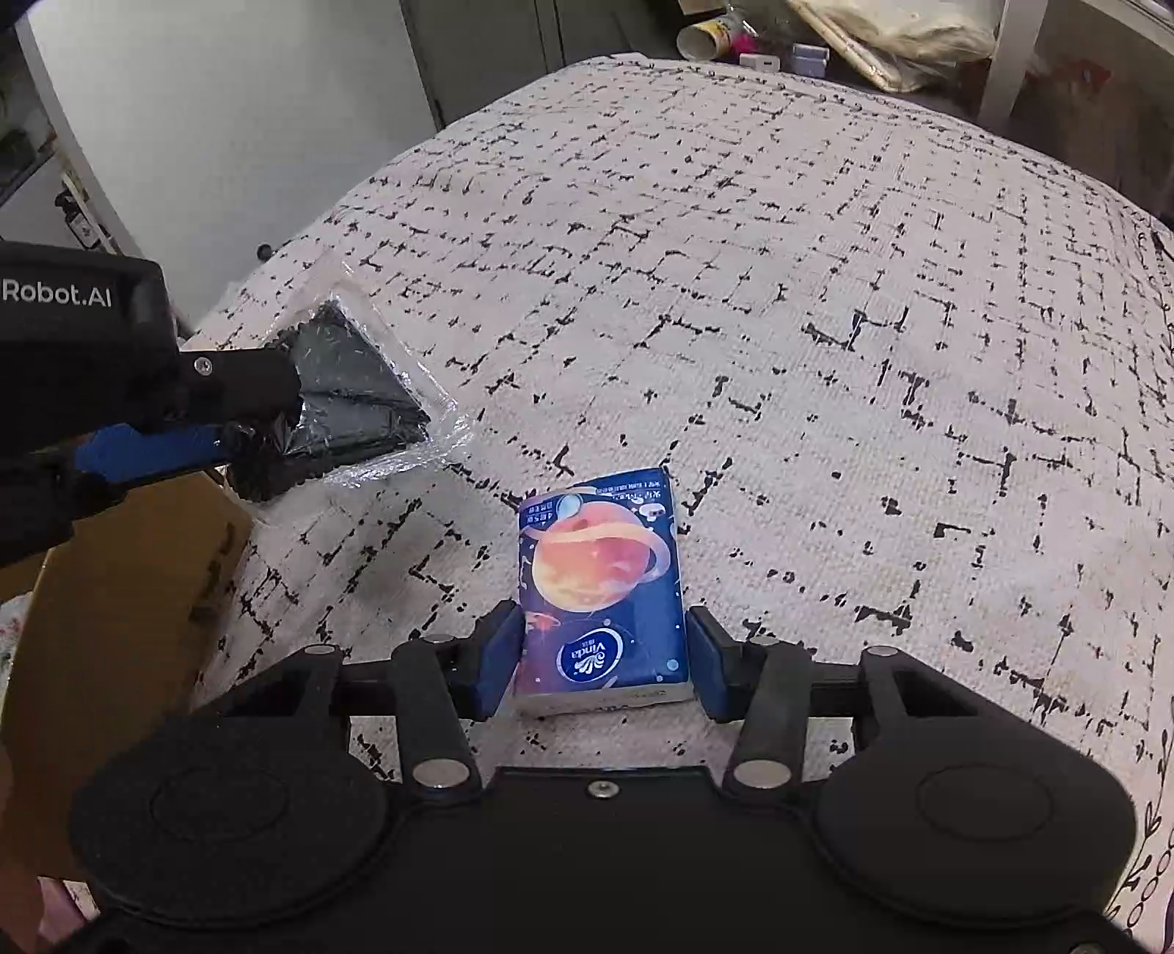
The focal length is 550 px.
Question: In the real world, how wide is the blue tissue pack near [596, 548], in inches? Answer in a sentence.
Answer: A gripper closing on the blue tissue pack near [596, 548] needs an opening of about 1.7 inches.

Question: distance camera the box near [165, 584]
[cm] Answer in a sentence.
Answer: The box near [165, 584] appears at a camera distance of 16.1 centimeters.

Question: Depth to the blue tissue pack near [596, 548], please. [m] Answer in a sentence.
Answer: From where the picture was taken, the blue tissue pack near [596, 548] is about 0.144 meters away.

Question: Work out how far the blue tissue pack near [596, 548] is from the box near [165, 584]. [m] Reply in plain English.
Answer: Straight-line distance, the blue tissue pack near [596, 548] to the box near [165, 584]: 0.172 meters.

